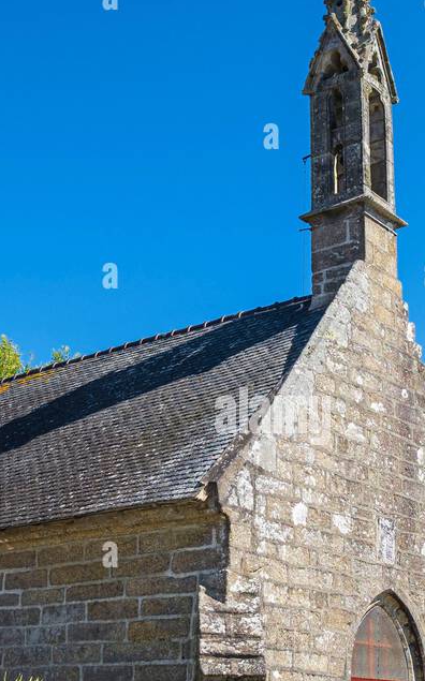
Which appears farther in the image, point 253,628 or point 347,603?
point 347,603

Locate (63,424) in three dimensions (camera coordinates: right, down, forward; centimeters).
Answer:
(-221, 126, 1627)

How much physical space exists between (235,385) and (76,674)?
4197 millimetres

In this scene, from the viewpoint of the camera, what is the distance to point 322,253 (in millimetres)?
16034

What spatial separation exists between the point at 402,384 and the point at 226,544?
210 inches

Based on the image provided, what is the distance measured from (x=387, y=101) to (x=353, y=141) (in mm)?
1156

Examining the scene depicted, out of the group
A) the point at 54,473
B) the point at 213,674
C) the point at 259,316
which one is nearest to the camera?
the point at 213,674

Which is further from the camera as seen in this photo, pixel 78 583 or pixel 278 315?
pixel 278 315

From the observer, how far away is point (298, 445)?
12686 mm

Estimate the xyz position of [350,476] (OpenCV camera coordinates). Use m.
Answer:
(1.76, 1.74, 13.66)

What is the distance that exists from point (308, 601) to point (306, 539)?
28.0 inches

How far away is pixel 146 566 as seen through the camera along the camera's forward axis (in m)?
11.6

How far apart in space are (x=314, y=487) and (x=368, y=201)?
4871 millimetres

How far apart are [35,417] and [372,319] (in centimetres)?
580

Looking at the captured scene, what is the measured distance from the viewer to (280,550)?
39.1 feet

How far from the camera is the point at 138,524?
38.7 feet

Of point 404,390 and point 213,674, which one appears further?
point 404,390

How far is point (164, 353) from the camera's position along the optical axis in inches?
690

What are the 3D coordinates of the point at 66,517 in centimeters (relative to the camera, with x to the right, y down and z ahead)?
(-166, 201, 1221)

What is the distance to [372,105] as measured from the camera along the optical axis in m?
17.0

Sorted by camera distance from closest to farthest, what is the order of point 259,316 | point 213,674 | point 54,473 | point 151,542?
point 213,674
point 151,542
point 54,473
point 259,316

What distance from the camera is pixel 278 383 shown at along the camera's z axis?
13215mm

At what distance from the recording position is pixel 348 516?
13.4 meters
